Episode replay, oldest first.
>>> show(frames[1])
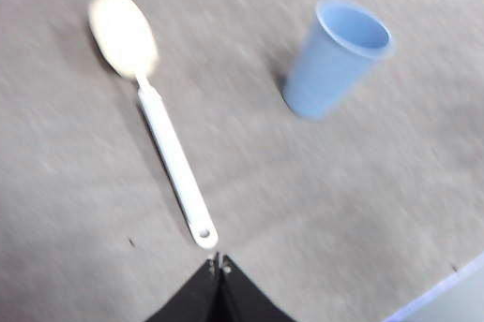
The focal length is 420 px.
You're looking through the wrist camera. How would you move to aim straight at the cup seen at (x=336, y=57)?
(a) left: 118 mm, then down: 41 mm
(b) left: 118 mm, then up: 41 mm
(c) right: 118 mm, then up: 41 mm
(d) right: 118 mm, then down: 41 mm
c
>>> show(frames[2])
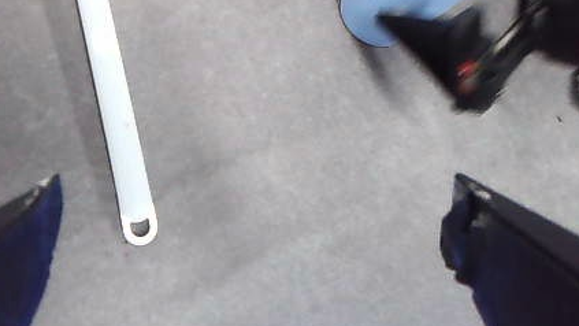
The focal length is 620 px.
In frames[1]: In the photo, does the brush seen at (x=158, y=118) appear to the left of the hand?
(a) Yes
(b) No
a
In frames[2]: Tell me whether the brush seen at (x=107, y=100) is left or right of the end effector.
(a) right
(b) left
b
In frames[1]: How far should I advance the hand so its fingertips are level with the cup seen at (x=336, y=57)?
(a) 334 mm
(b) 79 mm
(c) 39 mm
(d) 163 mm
a
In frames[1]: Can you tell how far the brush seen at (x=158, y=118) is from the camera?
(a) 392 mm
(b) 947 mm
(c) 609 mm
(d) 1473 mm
a
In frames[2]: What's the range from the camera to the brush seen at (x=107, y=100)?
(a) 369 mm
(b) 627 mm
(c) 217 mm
a
